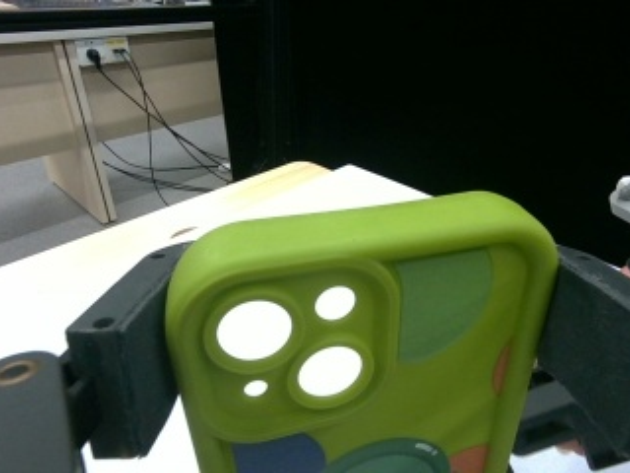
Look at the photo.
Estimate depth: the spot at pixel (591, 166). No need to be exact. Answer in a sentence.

From the lens, the spot at pixel (591, 166) is about 90 centimetres away.

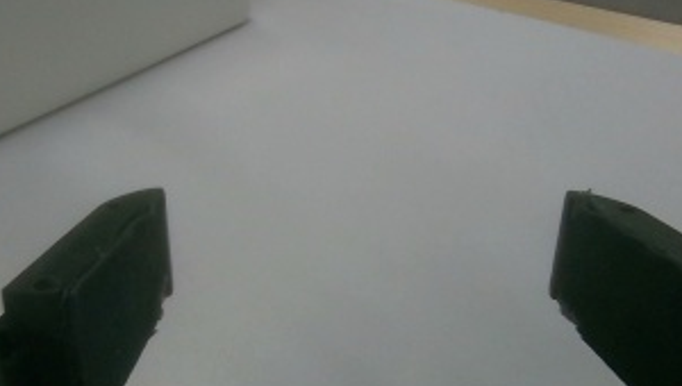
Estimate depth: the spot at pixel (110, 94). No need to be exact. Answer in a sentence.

From the lens, the spot at pixel (110, 94) is about 34 centimetres away.

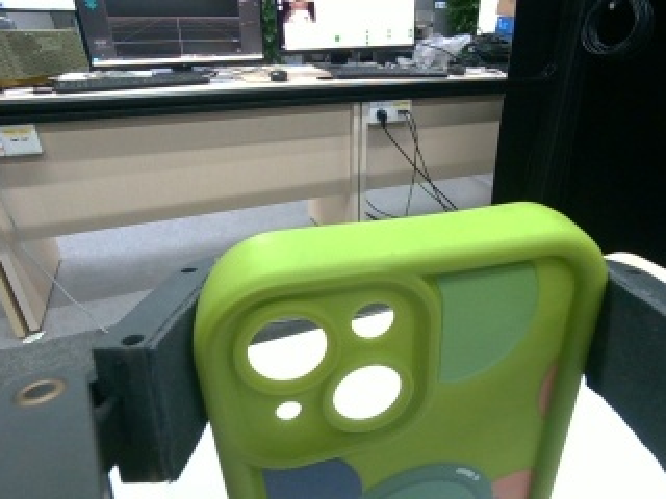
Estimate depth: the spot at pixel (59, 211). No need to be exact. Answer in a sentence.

From the lens, the spot at pixel (59, 211) is about 147 centimetres away.

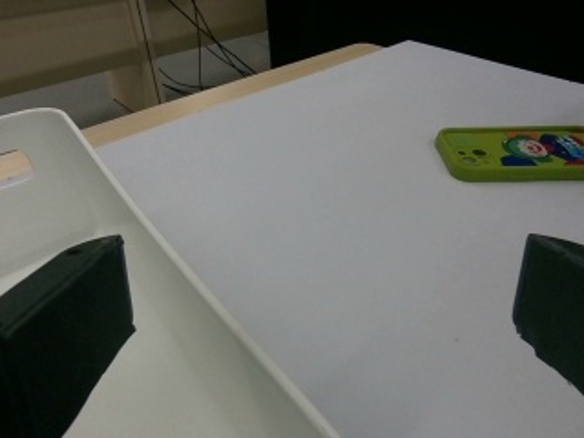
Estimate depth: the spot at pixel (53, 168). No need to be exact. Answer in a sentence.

From the lens, the spot at pixel (53, 168) is about 26 centimetres away.

